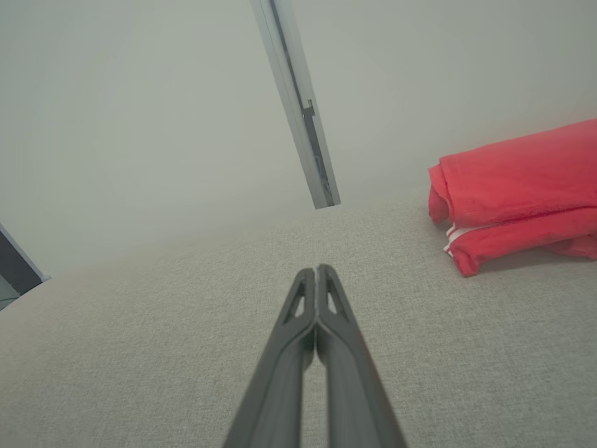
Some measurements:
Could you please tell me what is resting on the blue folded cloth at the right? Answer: The folded cloth at the right is actually red, and nothing is resting on it.
What depth would a depth sensor at the camera report for the point at x=530, y=51? Answer: The distance from the camera to the point at x=530, y=51 is 595 millimeters.
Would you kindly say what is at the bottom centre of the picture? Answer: Grey gripper fingers
Who's closer to the camera, the folded garment at x=568, y=186 or the point at x=566, y=392? Answer: Checking the folded garment at x=568, y=186 against the point at x=566, y=392, the one with less depth is the point at x=566, y=392.
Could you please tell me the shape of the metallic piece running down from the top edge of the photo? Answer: Long, straight and narrow
